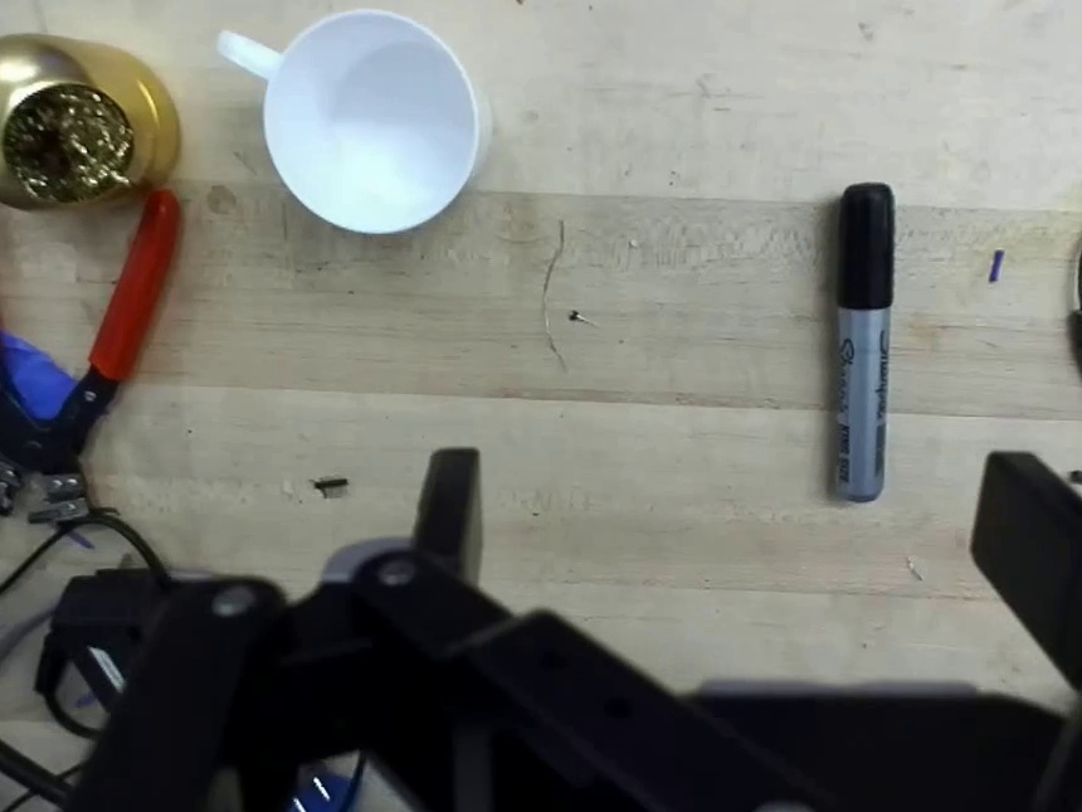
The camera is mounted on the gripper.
Check whether the width of the mug is under 14cm. Return a boolean.
Answer: true
Could you estimate how far the workbench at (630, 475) is from the camera in centimeters? No need to be exact.
Answer: Close to 43cm.
What is the distance between the camera and the mug in centimeters? No need to be exact.
Answer: It's about 32cm away.
